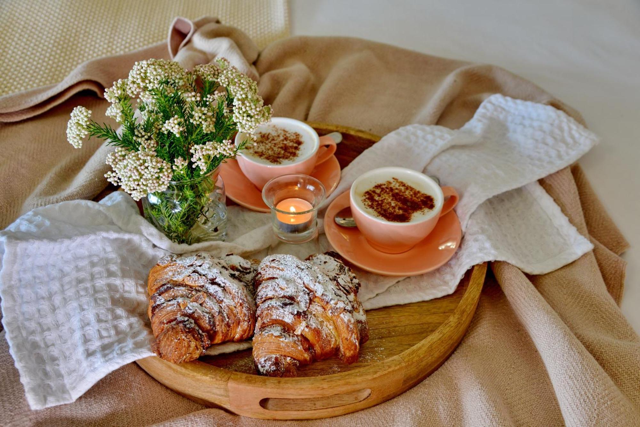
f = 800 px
9cm wide hole, the peach saucer @ 393,261 pass or not Answer: no
Not the length, the width: how wide is the croissant @ 305,312? Use centimeters. Answer: 12.1
Looking at this picture, how long is the metal spoon @ 348,217? Use centimeters. Answer: 12.9
Judging by the image, how wide do you think the peach ceramic cup @ 391,229 is? Use centimeters. Answer: 9.4
For my lab report, what is the width of the metal spoon @ 348,217? Use centimeters. Answer: 2.4
Between the peach ceramic cup @ 391,229 and the croissant @ 305,312, what's the distance? Use centimeters. Answer: 15.0
